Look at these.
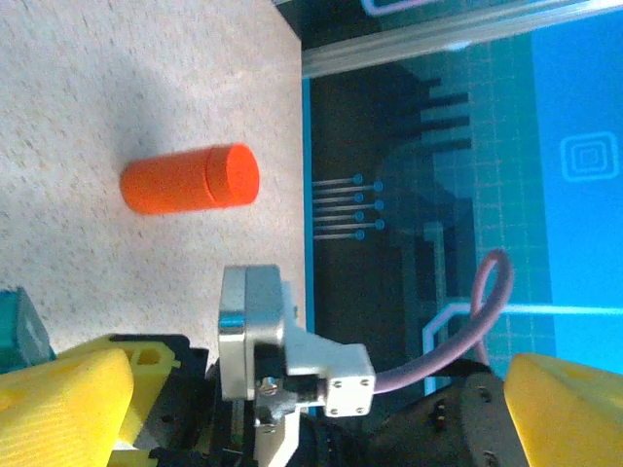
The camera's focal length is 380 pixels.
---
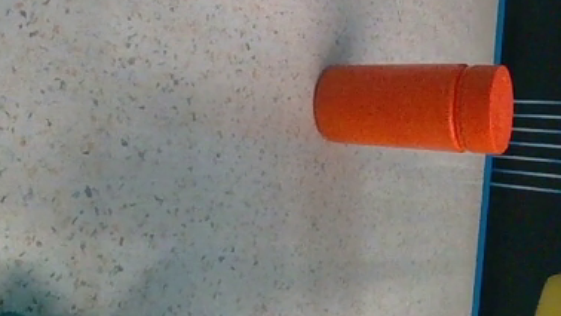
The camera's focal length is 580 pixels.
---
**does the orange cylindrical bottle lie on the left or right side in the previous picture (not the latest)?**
Left.

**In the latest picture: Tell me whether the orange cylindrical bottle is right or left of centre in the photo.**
Right.

